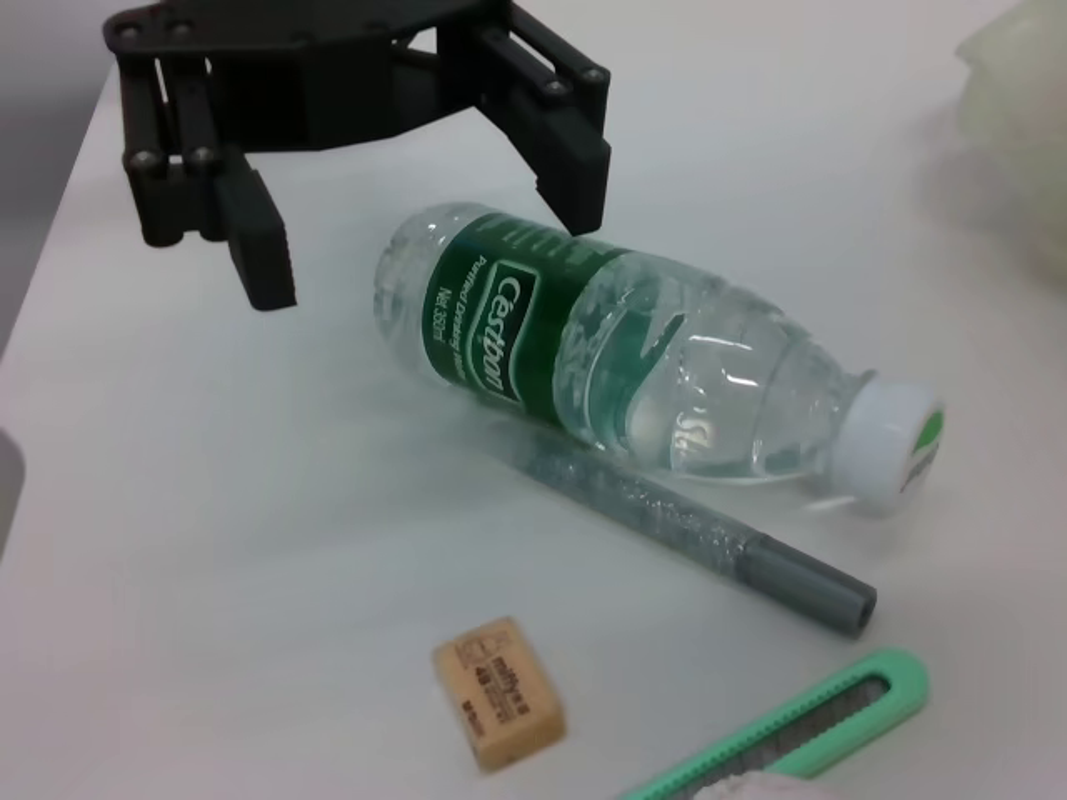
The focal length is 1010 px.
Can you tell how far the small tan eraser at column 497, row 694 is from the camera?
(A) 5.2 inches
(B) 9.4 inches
B
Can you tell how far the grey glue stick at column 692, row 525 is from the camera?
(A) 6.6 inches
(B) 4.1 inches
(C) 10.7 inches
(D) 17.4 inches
C
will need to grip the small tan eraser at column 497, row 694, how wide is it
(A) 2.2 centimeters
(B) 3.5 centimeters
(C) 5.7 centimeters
A
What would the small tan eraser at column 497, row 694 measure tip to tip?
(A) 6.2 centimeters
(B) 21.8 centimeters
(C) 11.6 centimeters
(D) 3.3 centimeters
D
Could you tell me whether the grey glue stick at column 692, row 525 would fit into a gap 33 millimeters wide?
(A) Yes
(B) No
A
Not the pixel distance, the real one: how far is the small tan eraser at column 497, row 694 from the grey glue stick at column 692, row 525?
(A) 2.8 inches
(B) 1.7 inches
A
